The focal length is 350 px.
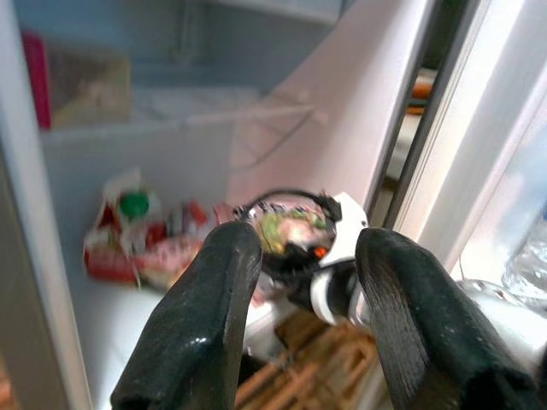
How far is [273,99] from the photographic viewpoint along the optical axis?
1.576 ft

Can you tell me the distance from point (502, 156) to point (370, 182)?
0.144 metres

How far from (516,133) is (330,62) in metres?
0.215

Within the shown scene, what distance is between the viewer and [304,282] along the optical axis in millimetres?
278

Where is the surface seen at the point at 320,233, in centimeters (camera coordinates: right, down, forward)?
(3.7, 2.3, 28.2)

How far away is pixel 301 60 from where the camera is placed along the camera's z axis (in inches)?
17.41

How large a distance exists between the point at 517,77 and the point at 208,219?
1.123 feet

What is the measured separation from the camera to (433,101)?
0.362 m

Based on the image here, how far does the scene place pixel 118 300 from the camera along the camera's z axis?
34.7cm

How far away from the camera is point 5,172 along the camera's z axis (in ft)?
0.445

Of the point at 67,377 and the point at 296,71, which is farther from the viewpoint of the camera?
the point at 296,71

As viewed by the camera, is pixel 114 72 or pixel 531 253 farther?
pixel 531 253

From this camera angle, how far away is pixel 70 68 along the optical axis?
0.247 meters

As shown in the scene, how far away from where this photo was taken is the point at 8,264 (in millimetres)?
153

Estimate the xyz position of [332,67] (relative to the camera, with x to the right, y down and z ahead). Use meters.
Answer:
(0.070, -0.167, 0.419)

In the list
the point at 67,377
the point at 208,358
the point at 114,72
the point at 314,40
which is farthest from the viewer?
the point at 314,40

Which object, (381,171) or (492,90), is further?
(381,171)

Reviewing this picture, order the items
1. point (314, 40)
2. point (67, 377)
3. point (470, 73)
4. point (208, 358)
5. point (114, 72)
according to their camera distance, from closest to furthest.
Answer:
1. point (208, 358)
2. point (67, 377)
3. point (114, 72)
4. point (470, 73)
5. point (314, 40)

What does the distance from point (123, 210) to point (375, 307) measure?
30.4cm

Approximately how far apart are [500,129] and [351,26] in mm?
193

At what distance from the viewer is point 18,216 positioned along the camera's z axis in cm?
14.6

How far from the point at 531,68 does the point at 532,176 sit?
125 millimetres

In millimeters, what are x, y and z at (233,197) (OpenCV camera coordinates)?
(-65, -12, 543)
